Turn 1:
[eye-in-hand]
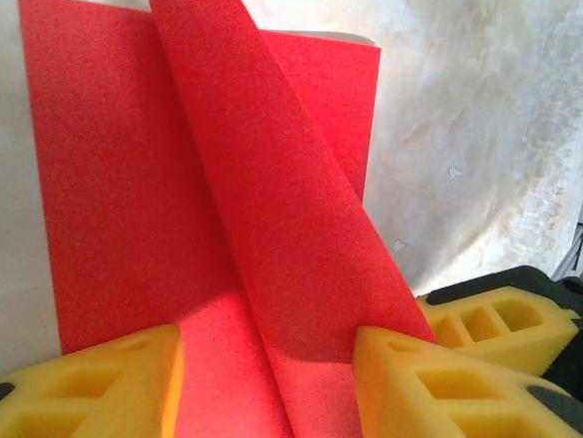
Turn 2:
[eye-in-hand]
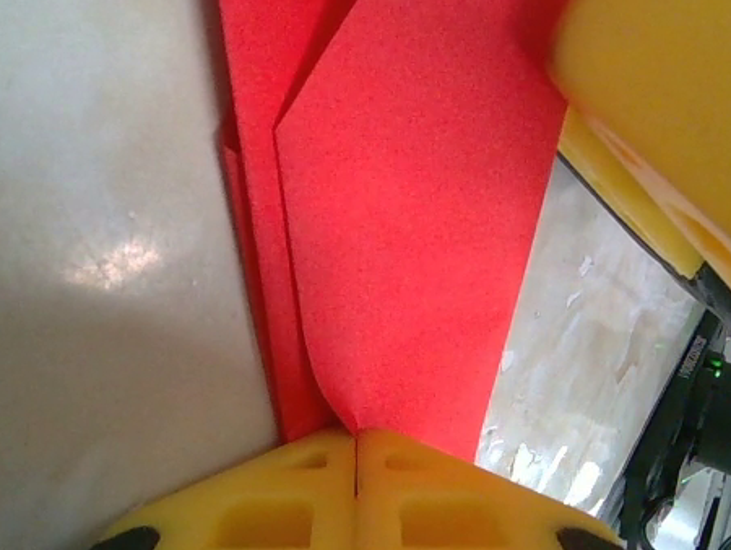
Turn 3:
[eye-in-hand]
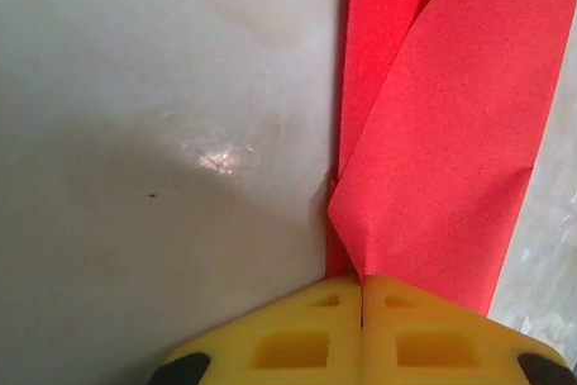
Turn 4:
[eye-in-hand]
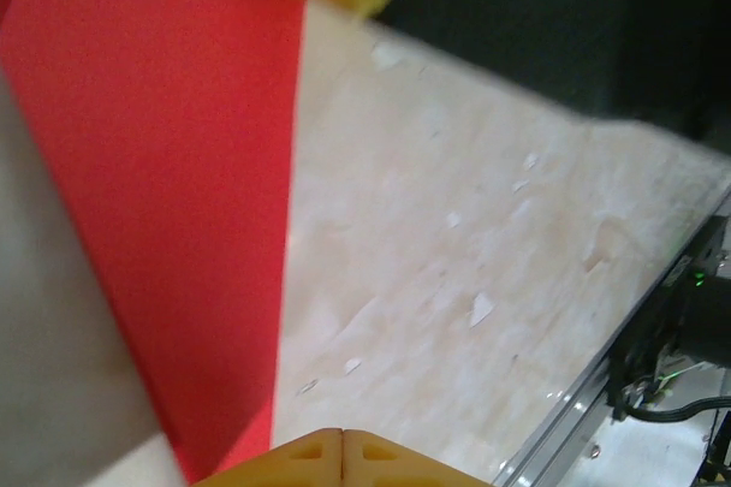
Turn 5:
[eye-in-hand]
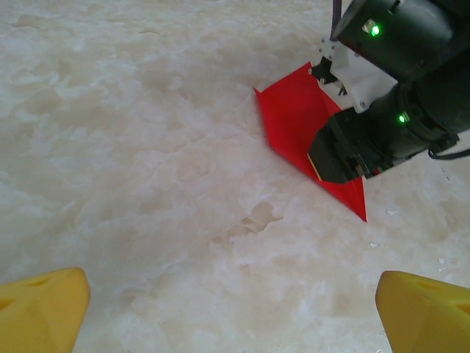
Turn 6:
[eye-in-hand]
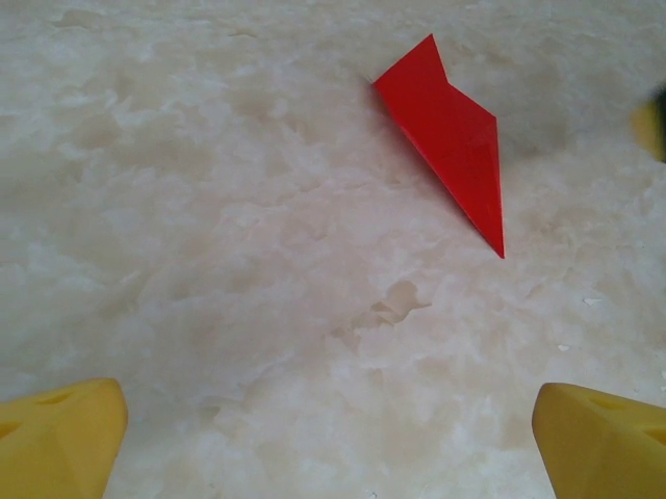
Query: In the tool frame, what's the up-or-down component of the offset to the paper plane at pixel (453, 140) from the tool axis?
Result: Up by 1 cm
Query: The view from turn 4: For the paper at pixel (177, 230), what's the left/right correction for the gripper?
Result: Left by 3 cm
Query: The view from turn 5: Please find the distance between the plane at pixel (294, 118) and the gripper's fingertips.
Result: 30 cm
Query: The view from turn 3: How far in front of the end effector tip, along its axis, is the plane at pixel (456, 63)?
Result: 2 cm
